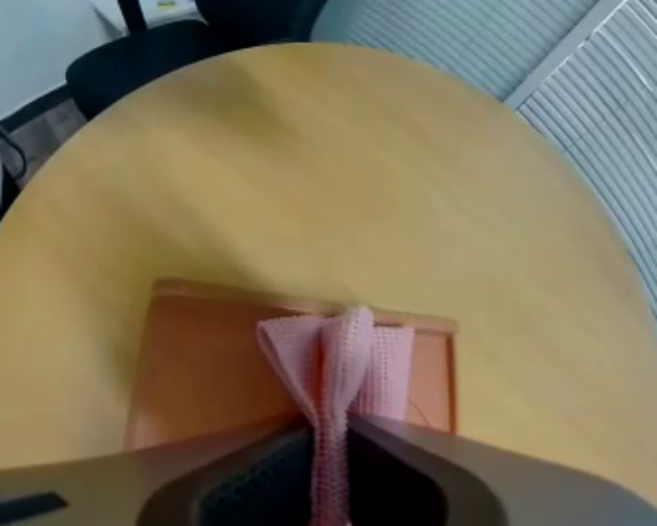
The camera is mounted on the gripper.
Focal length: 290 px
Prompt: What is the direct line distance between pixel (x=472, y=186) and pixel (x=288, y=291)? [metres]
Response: 0.256

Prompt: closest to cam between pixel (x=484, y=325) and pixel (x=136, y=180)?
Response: pixel (x=136, y=180)

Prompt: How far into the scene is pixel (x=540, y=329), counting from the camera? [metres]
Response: 0.267

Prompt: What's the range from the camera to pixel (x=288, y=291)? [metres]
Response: 0.202

